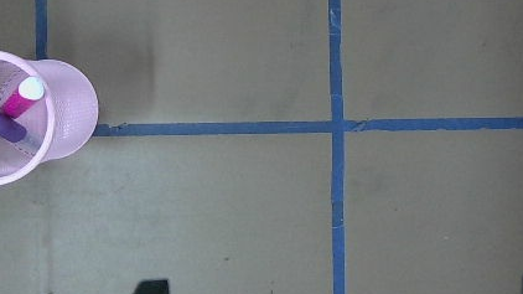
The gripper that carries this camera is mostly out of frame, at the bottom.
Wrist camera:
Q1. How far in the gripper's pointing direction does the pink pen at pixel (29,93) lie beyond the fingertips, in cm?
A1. 20.7

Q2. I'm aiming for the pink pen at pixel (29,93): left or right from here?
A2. left

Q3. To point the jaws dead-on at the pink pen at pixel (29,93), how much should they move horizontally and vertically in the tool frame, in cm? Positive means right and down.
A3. -18.3, -2.8

